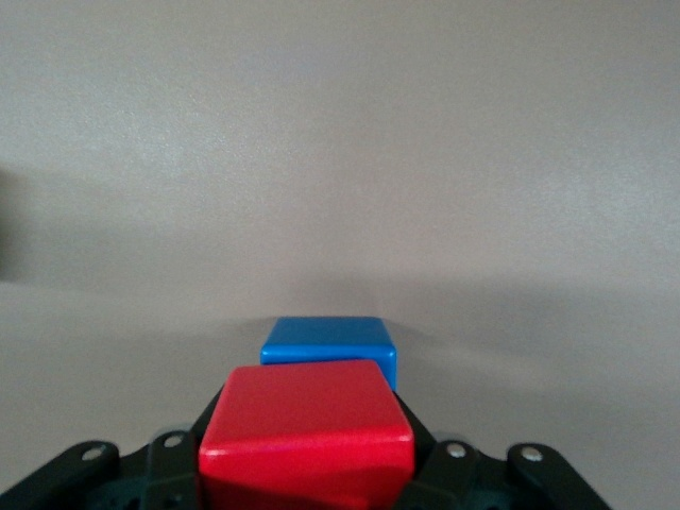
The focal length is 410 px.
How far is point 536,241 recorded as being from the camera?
195 mm

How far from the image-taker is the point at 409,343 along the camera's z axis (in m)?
0.198

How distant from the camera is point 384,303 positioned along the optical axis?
0.197 meters

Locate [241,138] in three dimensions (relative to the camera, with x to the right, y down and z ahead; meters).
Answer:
(-0.047, -0.055, 0.190)

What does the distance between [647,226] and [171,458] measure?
0.721 feet

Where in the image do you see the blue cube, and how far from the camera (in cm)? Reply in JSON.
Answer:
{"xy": [328, 345], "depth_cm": 15.2}

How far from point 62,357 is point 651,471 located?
0.975 feet

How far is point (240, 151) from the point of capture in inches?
7.50

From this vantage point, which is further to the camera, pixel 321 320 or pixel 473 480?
pixel 321 320

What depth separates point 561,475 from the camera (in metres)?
0.095

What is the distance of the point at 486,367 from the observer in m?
0.200

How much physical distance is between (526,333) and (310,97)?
0.152 meters

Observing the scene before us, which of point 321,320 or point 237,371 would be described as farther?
point 321,320

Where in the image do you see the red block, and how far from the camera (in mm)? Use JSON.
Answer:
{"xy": [307, 432], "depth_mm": 101}

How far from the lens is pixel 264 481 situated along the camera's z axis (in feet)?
0.323

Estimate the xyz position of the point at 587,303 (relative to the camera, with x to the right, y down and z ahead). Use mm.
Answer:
(118, 23, 197)

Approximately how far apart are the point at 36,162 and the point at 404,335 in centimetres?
19.2

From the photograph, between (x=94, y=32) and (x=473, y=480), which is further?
(x=94, y=32)

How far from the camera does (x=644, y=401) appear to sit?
201 millimetres
